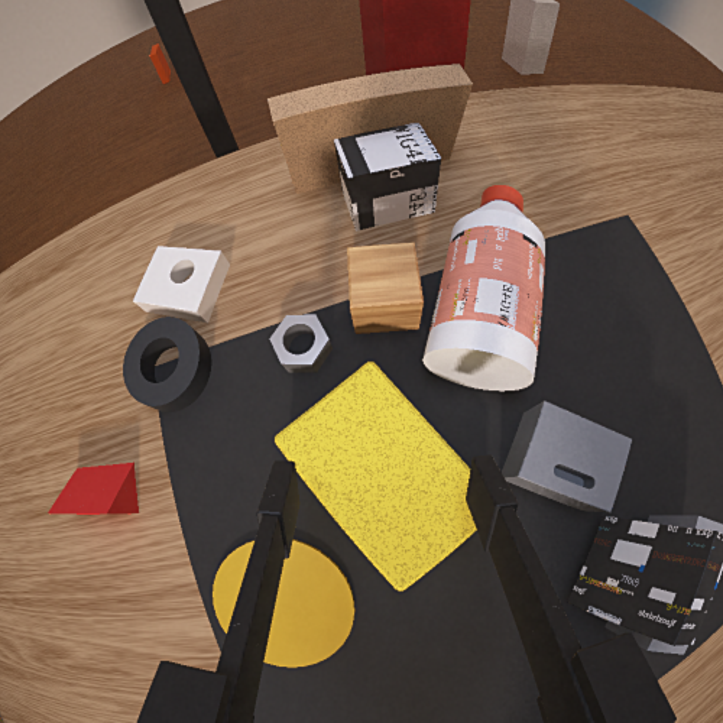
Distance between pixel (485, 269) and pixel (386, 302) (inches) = 2.2
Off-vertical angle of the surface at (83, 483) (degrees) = 46
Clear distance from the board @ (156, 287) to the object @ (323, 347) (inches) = 2.3
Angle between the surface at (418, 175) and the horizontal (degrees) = 90
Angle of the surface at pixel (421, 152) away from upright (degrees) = 90
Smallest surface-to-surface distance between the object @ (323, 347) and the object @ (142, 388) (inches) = 1.9
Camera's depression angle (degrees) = 71
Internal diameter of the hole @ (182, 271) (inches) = 0.8
